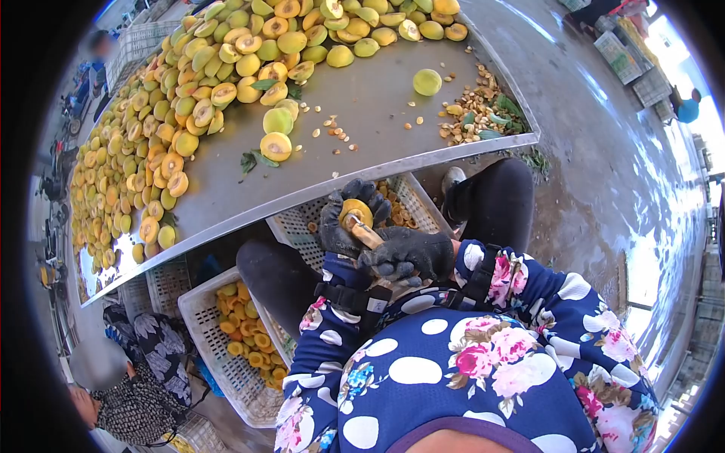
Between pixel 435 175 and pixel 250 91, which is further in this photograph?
pixel 435 175

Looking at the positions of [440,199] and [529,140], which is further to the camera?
[440,199]

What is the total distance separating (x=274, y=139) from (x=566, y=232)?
1.210 metres

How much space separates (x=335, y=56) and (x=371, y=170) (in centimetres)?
30.6

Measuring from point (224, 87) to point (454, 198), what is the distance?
68.9 centimetres

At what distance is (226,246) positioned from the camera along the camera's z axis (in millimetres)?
742

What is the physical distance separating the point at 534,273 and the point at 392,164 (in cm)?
27.0

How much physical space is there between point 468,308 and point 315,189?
29.7 centimetres

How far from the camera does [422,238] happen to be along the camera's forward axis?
11.94 inches

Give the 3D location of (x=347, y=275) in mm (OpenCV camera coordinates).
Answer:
(-52, 59, 326)

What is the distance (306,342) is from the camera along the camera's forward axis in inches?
12.26

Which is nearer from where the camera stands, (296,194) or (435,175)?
(296,194)

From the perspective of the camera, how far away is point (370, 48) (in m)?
0.399

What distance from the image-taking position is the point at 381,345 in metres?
0.259

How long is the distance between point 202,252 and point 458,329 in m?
0.980

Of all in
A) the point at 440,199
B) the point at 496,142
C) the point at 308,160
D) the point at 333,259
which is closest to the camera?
the point at 333,259

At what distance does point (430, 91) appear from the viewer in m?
0.384

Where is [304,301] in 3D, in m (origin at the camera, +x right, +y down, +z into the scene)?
(-0.140, 0.120, 0.383)

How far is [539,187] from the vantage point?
2.835 feet

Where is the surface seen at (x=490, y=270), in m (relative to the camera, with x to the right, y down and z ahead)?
(0.143, 0.049, 0.286)

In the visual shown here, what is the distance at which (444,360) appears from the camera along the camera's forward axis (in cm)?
21.1

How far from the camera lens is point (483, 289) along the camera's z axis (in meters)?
0.294

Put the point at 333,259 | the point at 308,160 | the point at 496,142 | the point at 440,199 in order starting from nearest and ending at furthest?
the point at 333,259
the point at 496,142
the point at 308,160
the point at 440,199
